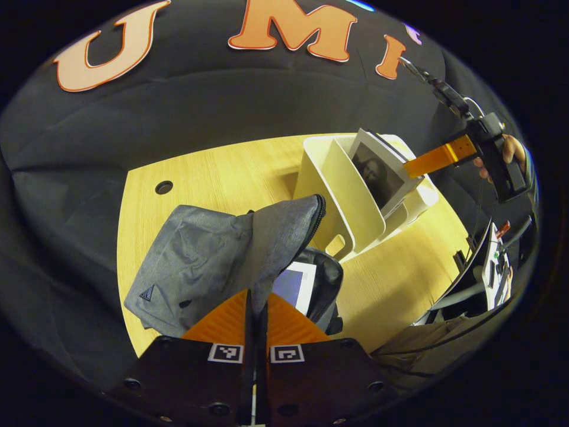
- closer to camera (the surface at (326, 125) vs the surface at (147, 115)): the surface at (147, 115)
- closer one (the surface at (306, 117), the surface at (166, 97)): the surface at (166, 97)
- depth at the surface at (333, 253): 16.9 inches
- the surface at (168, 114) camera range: 14.8 inches
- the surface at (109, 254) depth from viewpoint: 13.8 inches
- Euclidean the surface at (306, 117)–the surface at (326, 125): 4.0 inches
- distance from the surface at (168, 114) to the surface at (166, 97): 2.5 inches
